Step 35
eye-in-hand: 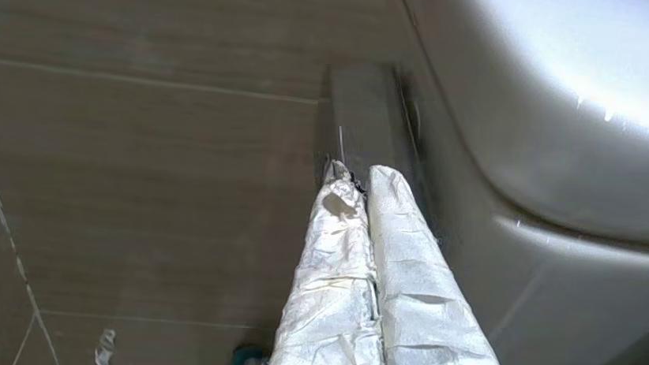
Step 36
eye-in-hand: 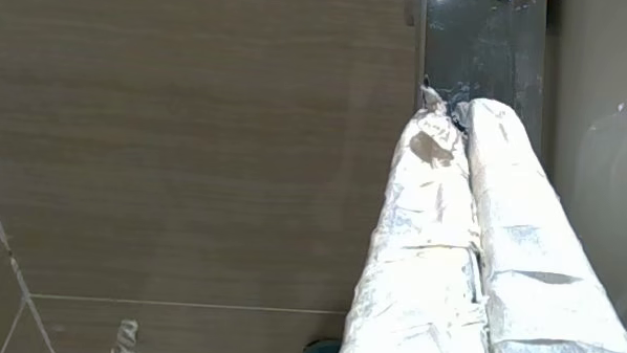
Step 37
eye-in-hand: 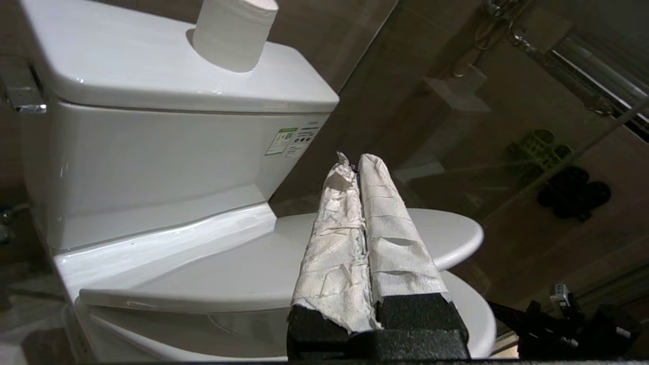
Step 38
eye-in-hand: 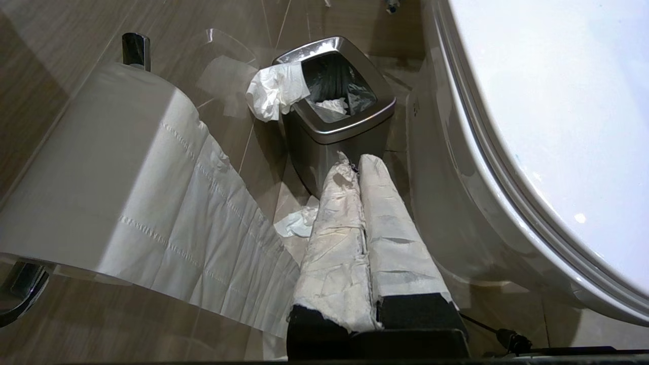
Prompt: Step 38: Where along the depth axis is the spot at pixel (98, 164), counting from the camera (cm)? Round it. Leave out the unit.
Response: 14

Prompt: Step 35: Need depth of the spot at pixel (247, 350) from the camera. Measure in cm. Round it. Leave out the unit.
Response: 59

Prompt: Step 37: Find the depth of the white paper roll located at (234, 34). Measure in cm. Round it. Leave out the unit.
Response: 45

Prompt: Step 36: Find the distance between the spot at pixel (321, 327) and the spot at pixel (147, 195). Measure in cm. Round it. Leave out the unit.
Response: 21

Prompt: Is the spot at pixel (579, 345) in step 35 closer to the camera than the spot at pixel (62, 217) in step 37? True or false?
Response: True

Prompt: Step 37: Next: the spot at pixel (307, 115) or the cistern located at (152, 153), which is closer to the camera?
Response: cistern located at (152, 153)

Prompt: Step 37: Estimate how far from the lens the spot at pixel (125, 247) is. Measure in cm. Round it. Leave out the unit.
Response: 55

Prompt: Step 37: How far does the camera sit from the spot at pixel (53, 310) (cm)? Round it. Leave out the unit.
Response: 81

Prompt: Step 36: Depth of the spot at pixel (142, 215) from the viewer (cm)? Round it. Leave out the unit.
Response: 48

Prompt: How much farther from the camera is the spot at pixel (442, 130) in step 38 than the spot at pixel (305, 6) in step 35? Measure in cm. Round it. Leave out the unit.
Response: 14

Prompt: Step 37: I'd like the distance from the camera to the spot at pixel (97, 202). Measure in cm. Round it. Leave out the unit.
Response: 44

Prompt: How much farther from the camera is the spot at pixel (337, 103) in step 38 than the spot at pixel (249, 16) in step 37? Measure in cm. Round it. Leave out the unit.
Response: 30

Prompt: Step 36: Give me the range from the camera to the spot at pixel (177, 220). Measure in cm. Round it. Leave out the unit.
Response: 49

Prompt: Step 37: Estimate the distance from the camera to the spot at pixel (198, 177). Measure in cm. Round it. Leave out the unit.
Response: 53

